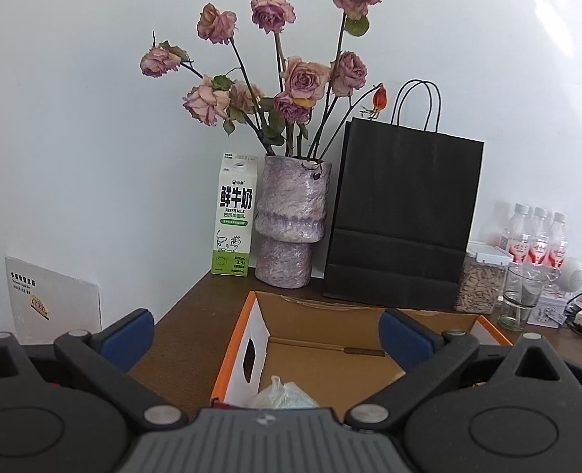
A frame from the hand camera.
1. i need the depth for pixel column 130, row 117
a. 29.3 inches
b. 14.4 inches
c. 59.5 inches
a
2. Checking: how far is pixel column 394, row 155 from pixel column 412, row 286?
a. 4.9 inches
b. 2.6 inches
c. 9.5 inches
c
3. Does the gap between the lens and pixel column 309, row 266 exceed 50 inches?
a. Yes
b. No
b
4. Find the depth of pixel column 394, row 155.
a. 23.8 inches
b. 45.1 inches
c. 85.6 inches
d. 162.3 inches
a
5. Need depth of pixel column 565, row 258 from the camera.
a. 26.2 inches
b. 39.8 inches
a
6. Range to pixel column 412, row 286?
a. 25.0 inches
b. 39.9 inches
a
